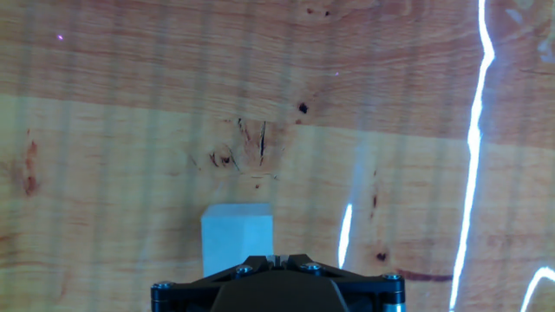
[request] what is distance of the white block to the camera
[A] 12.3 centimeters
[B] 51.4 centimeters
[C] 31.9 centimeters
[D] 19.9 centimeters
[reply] [C]
